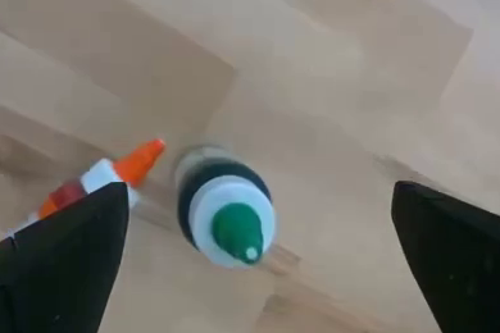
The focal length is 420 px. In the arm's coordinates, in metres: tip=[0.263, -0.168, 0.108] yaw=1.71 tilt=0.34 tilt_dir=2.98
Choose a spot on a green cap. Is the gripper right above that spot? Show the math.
Green cap: at (237, 223)
Spot straight below the gripper: (257, 190)
Error right in the picture: about -0.007 m
Error up in the picture: about -0.008 m
Picture right, in the arm's axes = (cos(yaw), sin(yaw)) = (cos(1.71), sin(1.71)) = (-0.139, 0.990)
Picture up, in the arm's axes = (-sin(yaw), cos(yaw)) = (-0.990, -0.139)
Move = error right * picture right + error up * picture up = -0.007 * (-0.139, 0.990) + (-0.008) * (-0.990, -0.139) = (0.009, -0.006) m
Target = tip + move = (0.263, -0.168) + (0.009, -0.006) = (0.272, -0.174) m
Distance to move = sqrt(0.009^2 + (-0.006)^2) = 0.011 m
Lined up (within 0.02 m)? 0.011 < 0.02, so yes
